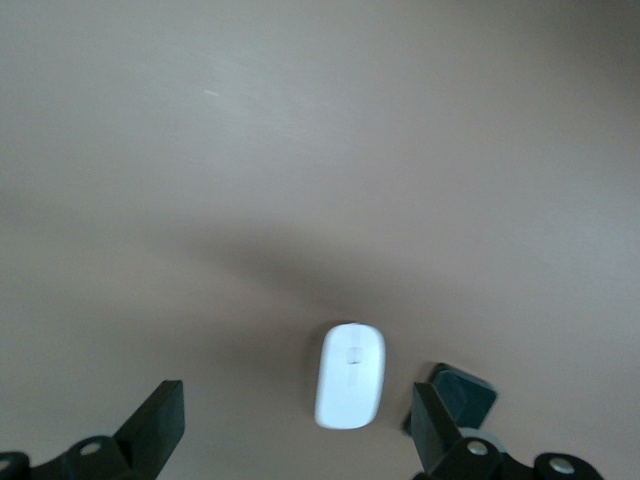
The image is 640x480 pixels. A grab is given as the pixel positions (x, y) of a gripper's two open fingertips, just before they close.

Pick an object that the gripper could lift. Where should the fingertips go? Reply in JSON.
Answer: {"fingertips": [[309, 372], [389, 374]]}

